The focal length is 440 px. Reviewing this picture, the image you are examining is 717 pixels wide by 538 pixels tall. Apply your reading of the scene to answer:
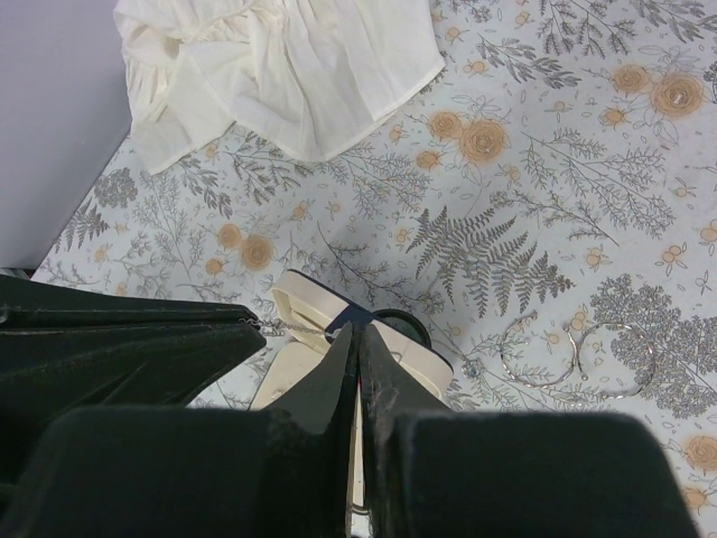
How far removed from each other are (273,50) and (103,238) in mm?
311

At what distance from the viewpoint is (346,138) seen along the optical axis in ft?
1.530

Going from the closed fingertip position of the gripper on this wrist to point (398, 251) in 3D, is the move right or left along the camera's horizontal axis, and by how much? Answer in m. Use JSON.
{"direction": "right", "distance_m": 0.037}

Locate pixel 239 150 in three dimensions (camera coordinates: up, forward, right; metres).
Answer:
(0.142, 0.504, -0.142)

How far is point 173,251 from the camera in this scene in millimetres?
516

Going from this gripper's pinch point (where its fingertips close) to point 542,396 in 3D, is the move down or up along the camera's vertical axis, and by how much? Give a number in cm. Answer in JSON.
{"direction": "down", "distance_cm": 9.2}

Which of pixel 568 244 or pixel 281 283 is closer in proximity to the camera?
pixel 281 283

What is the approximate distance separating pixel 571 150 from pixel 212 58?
0.387m

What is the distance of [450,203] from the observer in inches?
17.09

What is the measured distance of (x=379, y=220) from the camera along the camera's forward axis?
45.2 cm

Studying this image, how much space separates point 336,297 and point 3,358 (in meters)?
0.233

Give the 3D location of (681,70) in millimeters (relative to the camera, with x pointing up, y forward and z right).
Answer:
(183, 390, 287)

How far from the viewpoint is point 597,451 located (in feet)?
0.105

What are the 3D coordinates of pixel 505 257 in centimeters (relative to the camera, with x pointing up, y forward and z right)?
(1.6, 41.6, 13.6)

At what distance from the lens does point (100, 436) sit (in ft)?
0.108

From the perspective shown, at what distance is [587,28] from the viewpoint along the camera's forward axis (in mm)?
414

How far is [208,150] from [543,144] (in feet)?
1.208

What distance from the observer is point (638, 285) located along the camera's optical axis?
1.260ft

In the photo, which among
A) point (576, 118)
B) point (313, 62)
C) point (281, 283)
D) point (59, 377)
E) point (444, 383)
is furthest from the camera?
point (313, 62)

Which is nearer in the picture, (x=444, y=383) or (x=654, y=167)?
(x=444, y=383)

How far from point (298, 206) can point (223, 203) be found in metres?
0.094

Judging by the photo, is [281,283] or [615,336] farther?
[615,336]

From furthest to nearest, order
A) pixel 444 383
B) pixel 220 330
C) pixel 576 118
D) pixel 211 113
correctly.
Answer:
pixel 211 113 → pixel 576 118 → pixel 444 383 → pixel 220 330

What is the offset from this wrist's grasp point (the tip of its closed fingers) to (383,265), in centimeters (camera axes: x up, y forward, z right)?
(2.8, 29.7, 2.2)

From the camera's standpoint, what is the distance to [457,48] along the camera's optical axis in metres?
0.446

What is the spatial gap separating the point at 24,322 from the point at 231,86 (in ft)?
1.365

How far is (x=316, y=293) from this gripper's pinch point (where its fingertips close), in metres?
0.190
